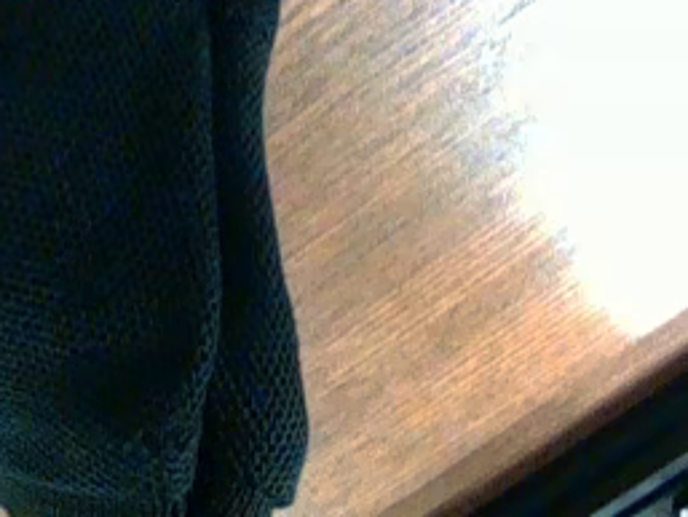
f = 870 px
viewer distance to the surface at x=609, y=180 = 0.19 m
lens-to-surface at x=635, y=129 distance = 0.18 m
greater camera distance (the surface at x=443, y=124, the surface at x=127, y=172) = the surface at x=443, y=124
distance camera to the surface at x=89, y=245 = 0.10 m
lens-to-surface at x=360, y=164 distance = 0.16 m
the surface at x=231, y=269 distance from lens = 0.10 m
